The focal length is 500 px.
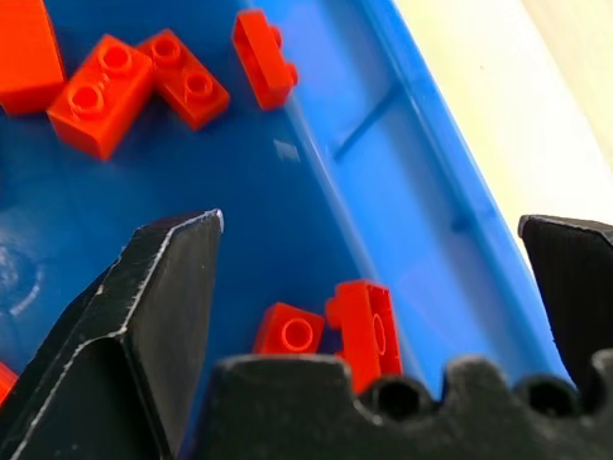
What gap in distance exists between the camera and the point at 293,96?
18.7 cm

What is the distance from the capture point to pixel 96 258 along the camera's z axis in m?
0.159

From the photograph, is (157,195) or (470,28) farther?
(470,28)

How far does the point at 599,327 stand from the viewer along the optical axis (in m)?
0.074

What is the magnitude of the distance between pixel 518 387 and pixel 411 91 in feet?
0.355

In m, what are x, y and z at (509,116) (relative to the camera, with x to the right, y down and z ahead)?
(0.085, -0.047, 0.202)

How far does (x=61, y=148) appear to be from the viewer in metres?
0.165

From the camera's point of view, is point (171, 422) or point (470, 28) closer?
point (171, 422)

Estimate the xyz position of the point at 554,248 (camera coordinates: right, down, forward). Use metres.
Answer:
(0.045, 0.003, 0.088)

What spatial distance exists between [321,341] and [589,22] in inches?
7.99

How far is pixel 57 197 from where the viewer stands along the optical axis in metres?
0.161

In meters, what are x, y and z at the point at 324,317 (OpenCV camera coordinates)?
(0.006, 0.029, 0.165)

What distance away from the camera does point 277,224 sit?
0.177 meters

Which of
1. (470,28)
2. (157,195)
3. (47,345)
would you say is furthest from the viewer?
(470,28)

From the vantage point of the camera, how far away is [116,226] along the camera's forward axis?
16.3 centimetres

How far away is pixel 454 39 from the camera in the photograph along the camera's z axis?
20.8 cm

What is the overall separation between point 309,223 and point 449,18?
0.113m

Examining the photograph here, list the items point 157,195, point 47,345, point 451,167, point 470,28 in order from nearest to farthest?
point 47,345
point 451,167
point 157,195
point 470,28

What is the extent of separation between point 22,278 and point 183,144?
6.5 centimetres

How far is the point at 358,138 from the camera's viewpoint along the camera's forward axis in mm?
179

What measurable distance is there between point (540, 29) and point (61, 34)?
7.90 inches

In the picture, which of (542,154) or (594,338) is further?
(542,154)

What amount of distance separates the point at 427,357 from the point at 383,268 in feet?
0.108
